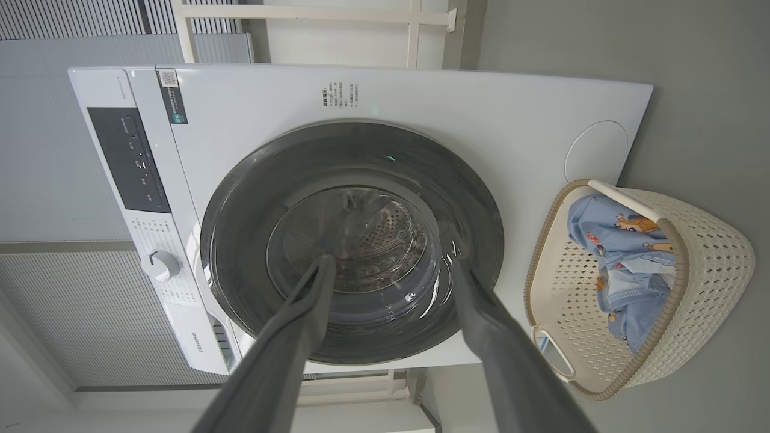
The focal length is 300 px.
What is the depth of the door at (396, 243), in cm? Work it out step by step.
True size ≈ 44.2 cm
Edge pixels: (204, 243), (503, 243)
Size in pixels = 503 − 204 = 299 px
Distance from the camera = focal length × true size / size in pixels = 300 × 44.2 / 299 = 44.3 cm
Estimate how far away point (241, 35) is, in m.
1.016
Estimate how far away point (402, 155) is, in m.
0.383
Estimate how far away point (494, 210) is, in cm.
43.0
